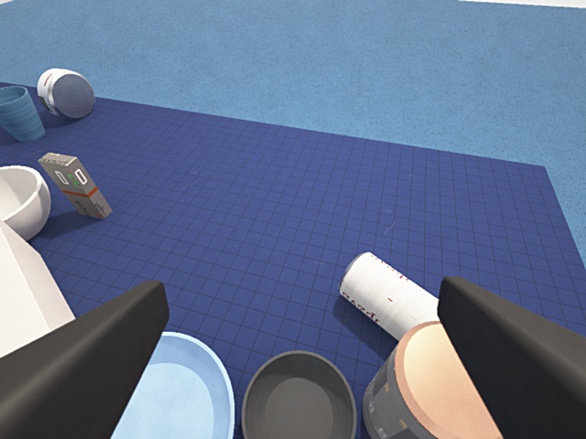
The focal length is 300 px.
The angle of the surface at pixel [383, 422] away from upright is 0°.
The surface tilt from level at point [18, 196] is 57°.
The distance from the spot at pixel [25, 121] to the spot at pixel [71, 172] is 277mm.
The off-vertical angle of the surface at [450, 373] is 90°.
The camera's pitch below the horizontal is 48°.
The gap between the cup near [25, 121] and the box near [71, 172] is 225mm.
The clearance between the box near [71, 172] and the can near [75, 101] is 241mm.
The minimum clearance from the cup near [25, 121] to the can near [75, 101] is 11mm.
